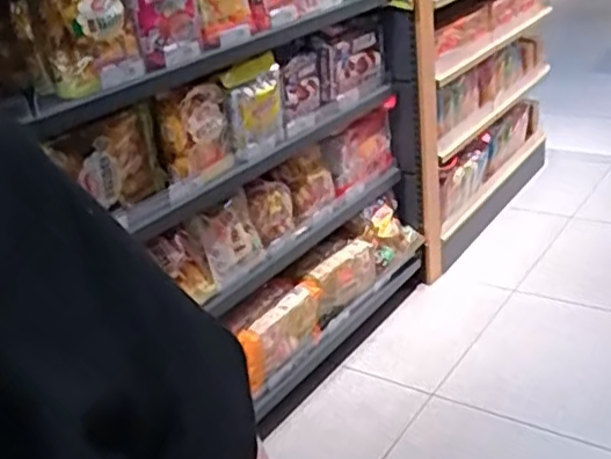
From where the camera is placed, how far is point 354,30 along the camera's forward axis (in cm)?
187.2

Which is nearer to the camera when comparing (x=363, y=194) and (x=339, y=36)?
(x=339, y=36)

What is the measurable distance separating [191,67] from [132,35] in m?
0.149

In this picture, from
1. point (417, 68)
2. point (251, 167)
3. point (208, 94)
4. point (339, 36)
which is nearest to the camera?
point (208, 94)

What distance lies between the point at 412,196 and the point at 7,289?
6.735ft

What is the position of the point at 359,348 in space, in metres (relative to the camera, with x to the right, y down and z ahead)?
(0.165, 0.360, 2.193)

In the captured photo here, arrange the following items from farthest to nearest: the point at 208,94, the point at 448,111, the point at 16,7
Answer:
the point at 448,111
the point at 208,94
the point at 16,7

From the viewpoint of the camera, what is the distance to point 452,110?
2.268 metres

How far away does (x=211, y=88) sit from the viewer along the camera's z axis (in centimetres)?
150.8

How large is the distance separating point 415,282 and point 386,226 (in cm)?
33.0

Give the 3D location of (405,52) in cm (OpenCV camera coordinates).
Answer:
(27.0, -47.9, 198.2)

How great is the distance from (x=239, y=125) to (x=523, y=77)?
48.90 inches

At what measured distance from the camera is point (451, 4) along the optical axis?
2.048m

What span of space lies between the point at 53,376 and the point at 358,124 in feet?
5.948

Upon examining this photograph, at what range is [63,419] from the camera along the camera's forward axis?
0.576ft

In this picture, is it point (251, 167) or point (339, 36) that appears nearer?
point (251, 167)

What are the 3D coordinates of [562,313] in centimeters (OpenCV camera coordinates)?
(77.4, 25.3, 218.3)

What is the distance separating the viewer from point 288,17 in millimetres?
1658

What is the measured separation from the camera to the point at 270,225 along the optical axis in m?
1.772

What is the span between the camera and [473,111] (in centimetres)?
233.5

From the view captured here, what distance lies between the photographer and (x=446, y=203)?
2284mm

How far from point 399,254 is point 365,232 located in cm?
12.7

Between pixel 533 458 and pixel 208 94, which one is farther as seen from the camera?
pixel 533 458
